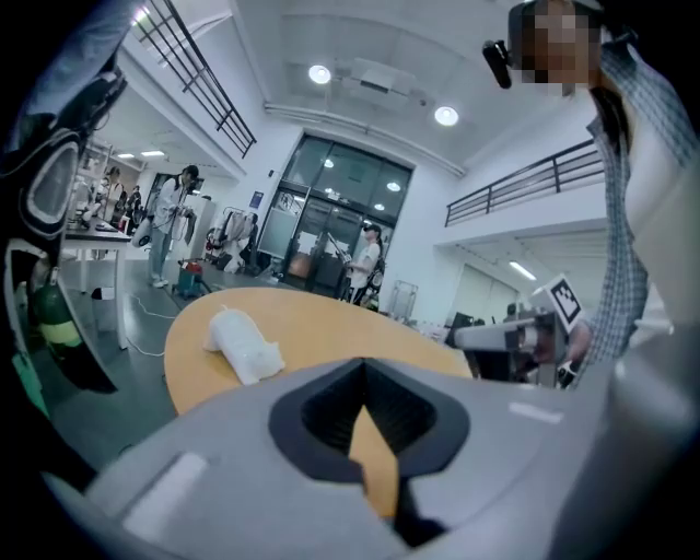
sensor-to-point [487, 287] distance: 14 feet.
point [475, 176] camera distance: 11 feet.
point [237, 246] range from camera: 11 feet.
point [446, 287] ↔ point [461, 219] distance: 6 feet.
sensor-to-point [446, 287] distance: 14 feet.
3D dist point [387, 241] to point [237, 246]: 12 feet.
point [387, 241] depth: 14 feet.
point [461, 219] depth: 12 feet.
